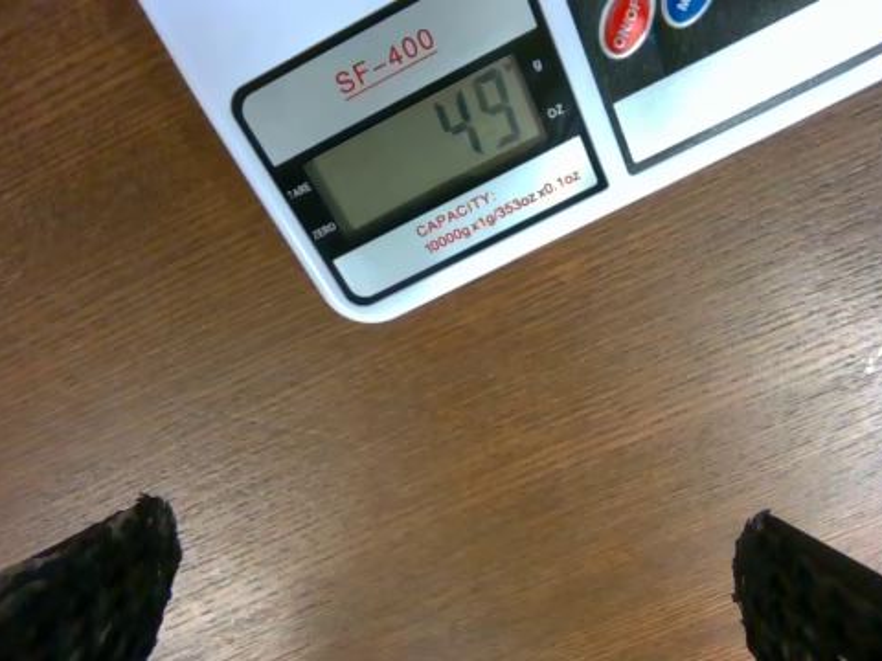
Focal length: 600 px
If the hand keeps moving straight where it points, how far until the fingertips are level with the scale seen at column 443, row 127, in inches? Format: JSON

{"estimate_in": 2.7}

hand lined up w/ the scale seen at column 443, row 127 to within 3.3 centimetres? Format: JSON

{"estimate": false}

